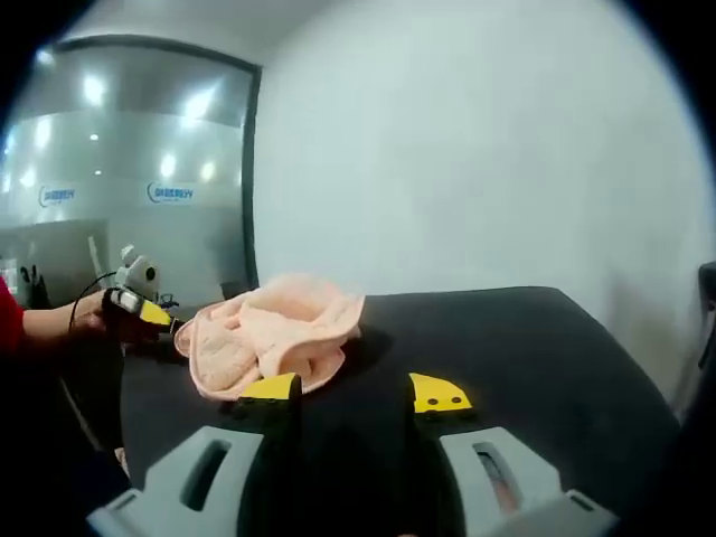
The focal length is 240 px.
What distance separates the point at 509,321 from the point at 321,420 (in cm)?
28.9

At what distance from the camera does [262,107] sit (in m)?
1.118

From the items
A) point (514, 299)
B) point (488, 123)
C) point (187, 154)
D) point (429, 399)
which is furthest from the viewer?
point (187, 154)

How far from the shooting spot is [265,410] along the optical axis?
0.239 ft

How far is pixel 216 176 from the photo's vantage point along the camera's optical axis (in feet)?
3.382

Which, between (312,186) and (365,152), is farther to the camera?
(312,186)

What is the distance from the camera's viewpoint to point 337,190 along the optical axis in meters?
0.814

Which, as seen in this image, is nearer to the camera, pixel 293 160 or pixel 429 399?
pixel 429 399

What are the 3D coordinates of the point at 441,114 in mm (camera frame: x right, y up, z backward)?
(242, 438, -546)

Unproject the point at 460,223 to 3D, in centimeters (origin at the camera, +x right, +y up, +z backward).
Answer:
(27.0, 11.5, -57.0)

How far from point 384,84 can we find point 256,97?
1.034 m

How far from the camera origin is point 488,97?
0.445 metres

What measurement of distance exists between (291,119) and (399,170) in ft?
2.240

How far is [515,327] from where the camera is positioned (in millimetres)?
262

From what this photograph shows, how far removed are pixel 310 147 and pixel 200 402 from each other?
0.959 meters

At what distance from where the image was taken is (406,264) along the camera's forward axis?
68.2cm

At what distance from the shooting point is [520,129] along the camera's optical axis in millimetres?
416

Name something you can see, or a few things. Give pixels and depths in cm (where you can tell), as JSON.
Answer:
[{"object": "table", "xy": [526, 337], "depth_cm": 22.1}, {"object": "glass wall", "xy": [123, 191]}, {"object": "towel", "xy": [274, 333]}]
